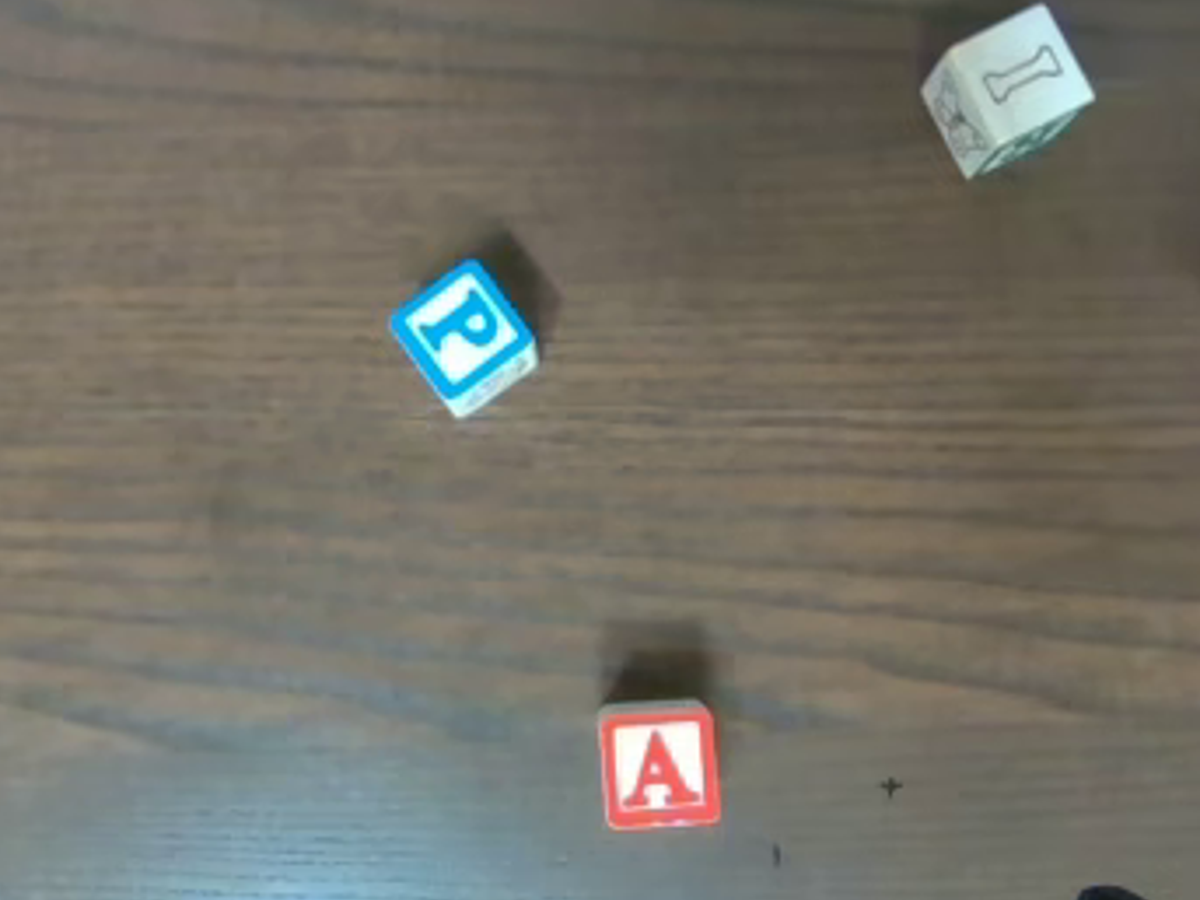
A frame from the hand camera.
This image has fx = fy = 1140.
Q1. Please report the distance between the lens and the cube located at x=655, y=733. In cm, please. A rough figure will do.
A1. 30 cm

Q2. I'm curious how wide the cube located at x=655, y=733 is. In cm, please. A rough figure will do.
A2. 3 cm

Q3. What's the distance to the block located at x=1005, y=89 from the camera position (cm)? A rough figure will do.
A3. 30 cm

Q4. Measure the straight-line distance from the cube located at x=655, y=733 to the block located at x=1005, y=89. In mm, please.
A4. 195 mm

